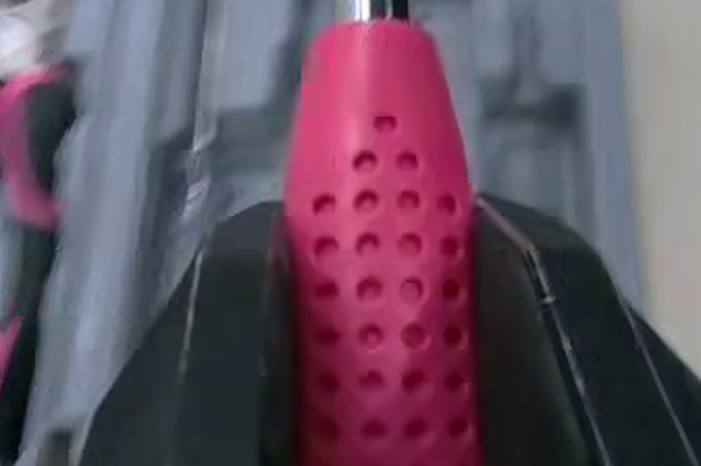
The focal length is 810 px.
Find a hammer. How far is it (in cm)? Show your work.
Pixel: (377, 404)
Edges: (286, 219), (471, 214)
Size in pixels = sqrt((471 - 286)^2 + (219 - 214)^2) = 185 px
Actual size: about 2.0 cm
Distance = focal length * actual size / size in pixels = 810 * 2.0 / 185 = 8.8 cm
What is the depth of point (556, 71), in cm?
19.9
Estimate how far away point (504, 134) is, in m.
0.198
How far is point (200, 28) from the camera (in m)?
0.222
